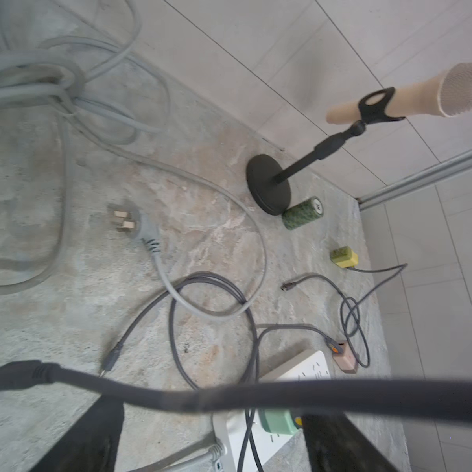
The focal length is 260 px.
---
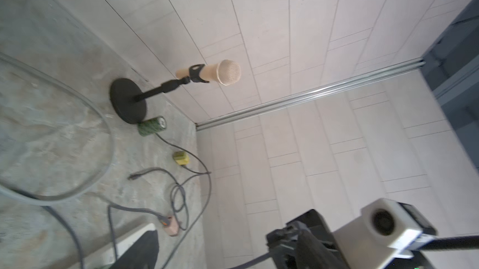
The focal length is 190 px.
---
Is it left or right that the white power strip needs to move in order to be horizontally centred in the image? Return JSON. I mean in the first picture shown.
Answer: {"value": "left"}
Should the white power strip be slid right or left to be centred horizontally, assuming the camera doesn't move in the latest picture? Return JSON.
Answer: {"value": "right"}
